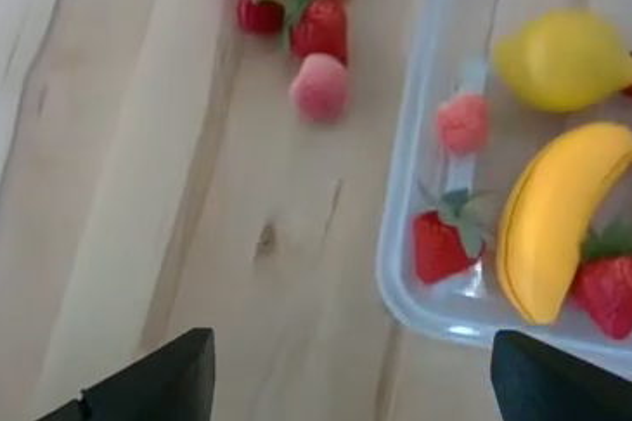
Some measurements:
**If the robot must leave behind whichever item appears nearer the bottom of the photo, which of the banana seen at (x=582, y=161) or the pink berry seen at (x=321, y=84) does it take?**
the pink berry

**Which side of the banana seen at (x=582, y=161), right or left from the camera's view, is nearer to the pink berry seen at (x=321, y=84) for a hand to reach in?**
left

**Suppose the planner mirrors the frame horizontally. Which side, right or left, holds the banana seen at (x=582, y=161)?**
left

